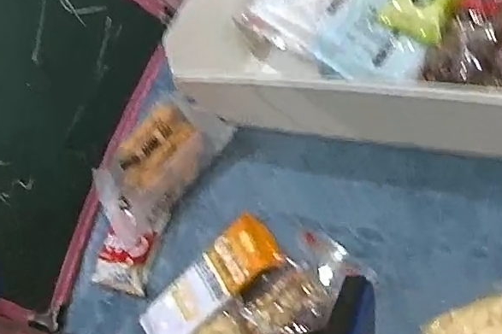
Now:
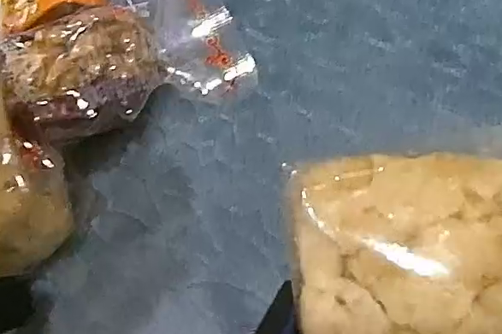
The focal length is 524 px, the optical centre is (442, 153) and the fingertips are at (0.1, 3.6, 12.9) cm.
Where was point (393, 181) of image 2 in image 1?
[461, 318]
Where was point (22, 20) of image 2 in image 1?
[241, 281]
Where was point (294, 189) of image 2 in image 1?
out of view
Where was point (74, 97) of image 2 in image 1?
[293, 325]
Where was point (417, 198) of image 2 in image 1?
[472, 321]
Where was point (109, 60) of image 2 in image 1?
[309, 297]
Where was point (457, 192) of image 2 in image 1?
[486, 314]
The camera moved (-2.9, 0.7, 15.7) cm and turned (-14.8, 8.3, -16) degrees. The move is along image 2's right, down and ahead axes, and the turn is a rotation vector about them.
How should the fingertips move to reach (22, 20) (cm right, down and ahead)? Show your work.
Match in image 1: (241, 281)
Lens distortion: too large to triangulate
Estimated depth ≈ 14.0 cm
Right of the camera ≈ -15.2 cm
Down from the camera ≈ -4.8 cm
Offset = (right, down, depth) - fingertips = (-15.2, -4.8, 14.0) - (0.1, 3.6, 12.9) = (-15.3, -8.4, 1.1) cm
Between the fingers? no
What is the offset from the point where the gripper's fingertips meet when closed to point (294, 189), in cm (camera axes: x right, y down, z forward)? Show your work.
Match in image 1: out of view, so can't triangulate
Estimated depth ≈ 11.5 cm
Right of the camera = (x - centre x) × depth / focal length = (294 - 442) × 11.5 / 524 = -3.2 cm
Down from the camera = (y - centre y) × depth / focal length = (189 - 153) × 11.5 / 524 = 0.8 cm
Offset = (right, down, depth) - fingertips = (-3.2, 0.8, 11.5) - (0.1, 3.6, 12.9) = (-3.3, -2.8, -1.4) cm
Between the fingers? no
